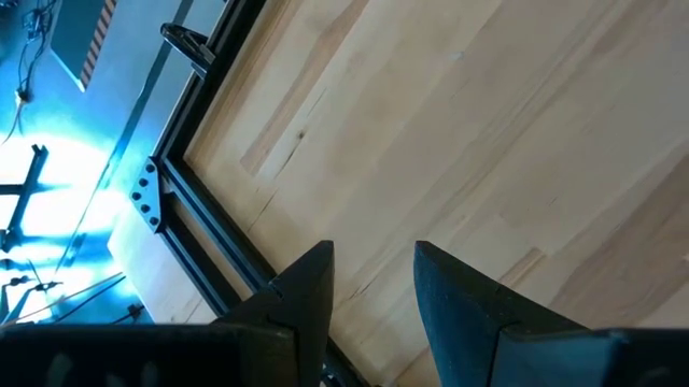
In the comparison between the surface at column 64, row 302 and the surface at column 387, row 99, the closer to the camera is the surface at column 387, row 99.
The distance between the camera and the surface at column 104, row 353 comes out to 35 millimeters.
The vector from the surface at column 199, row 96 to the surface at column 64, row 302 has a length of 2768 millimeters.
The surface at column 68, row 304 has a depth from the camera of 2305 millimeters.
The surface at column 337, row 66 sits 291 millimeters from the camera.
